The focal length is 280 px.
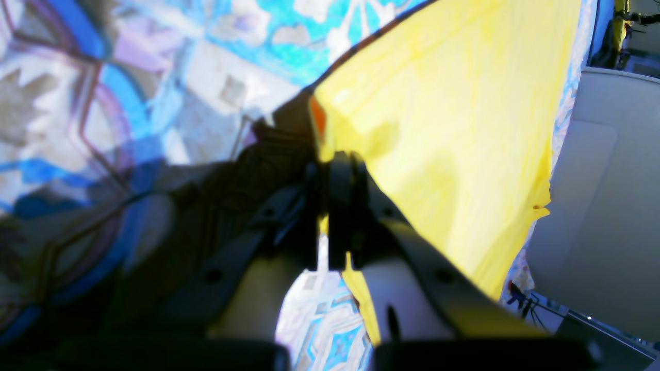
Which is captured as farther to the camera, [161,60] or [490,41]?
[490,41]

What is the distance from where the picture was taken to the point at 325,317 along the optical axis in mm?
156

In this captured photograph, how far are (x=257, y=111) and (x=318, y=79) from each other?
0.027m

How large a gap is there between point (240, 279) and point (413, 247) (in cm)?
4.2

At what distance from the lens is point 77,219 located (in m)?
0.065

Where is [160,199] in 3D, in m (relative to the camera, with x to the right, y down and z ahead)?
(-0.047, 0.003, 0.076)

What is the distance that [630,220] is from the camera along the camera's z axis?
0.687 meters

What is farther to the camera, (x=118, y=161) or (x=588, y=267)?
(x=588, y=267)

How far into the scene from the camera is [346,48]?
0.107 metres

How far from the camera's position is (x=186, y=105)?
0.244 feet

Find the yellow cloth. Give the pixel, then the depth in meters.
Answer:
(454, 103), 0.183 meters

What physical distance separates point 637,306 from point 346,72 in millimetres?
1166

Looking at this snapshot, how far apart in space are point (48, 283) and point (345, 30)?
0.115 metres

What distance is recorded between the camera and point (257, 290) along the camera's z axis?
2.81 inches

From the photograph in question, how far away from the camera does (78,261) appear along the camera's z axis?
6.7 cm

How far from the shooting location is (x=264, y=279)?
0.076m

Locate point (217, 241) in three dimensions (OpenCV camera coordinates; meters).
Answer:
(-0.038, 0.017, 0.091)

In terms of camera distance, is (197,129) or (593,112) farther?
(593,112)
